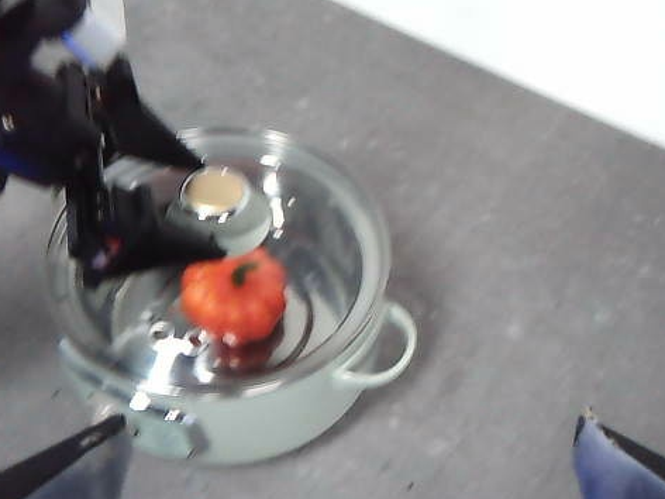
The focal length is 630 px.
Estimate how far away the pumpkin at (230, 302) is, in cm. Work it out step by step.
Actual size: about 7.8 cm
Edge pixels: (183, 313), (285, 290)
Apparent size = sqrt((285 - 183)^2 + (313 - 290)^2) = 105 px
Distance = focal length * actual size / apparent size = 630 * 7.8 / 105 = 46.8 cm
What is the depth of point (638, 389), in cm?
57.0
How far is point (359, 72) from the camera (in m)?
0.785
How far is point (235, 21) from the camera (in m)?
0.825
